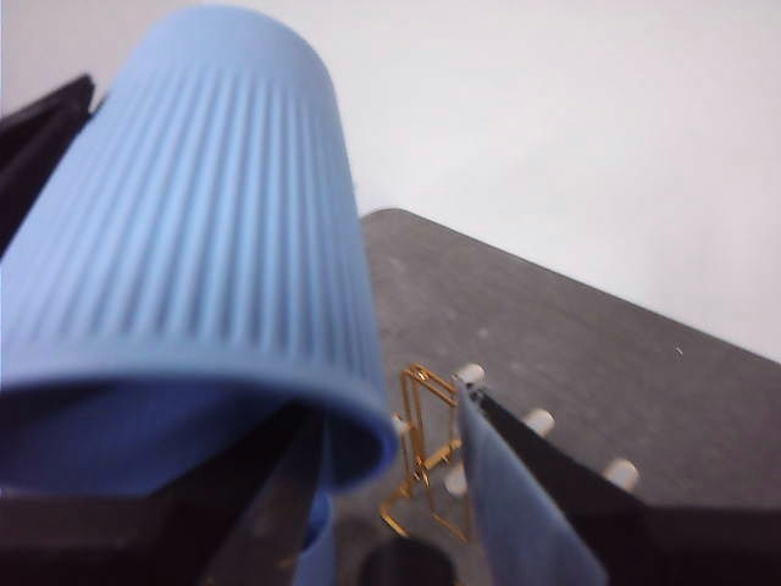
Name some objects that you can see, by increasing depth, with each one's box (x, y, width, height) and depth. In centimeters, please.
- blue cup: [293, 493, 43, 93]; 47.0 cm
- gold wire rack: [380, 364, 91, 178]; 61.9 cm

